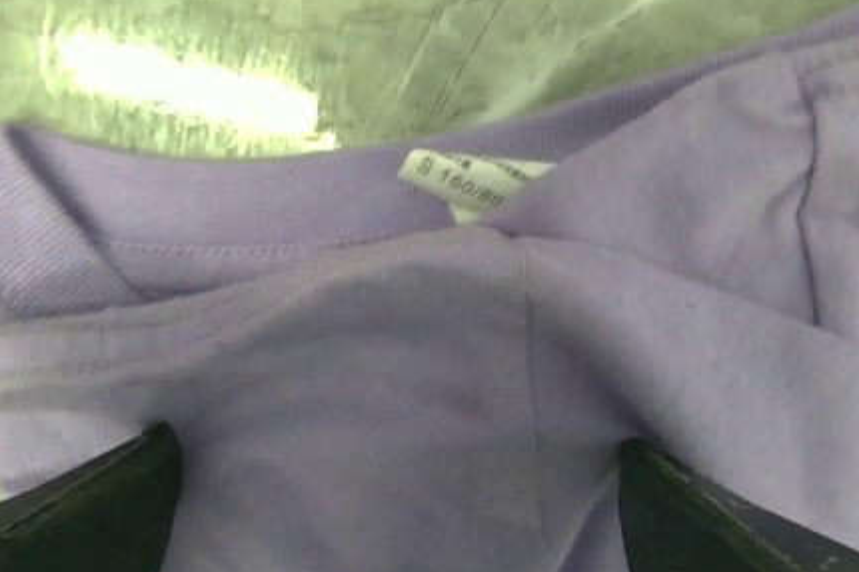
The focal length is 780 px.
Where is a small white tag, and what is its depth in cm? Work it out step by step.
Position in the image: (476, 185)
Edges: (470, 220), (477, 156)
Size in the image = √((477 − 470)² + (220 − 156)²) = 64 px
True size ≈ 1.1 cm
Depth = focal length × true size ÷ size in the image = 780 × 1.1 ÷ 64 = 13.4 cm
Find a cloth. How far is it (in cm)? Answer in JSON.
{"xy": [782, 267], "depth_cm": 13.7}
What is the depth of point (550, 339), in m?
0.133
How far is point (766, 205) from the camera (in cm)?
13.3
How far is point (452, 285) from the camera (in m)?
0.129
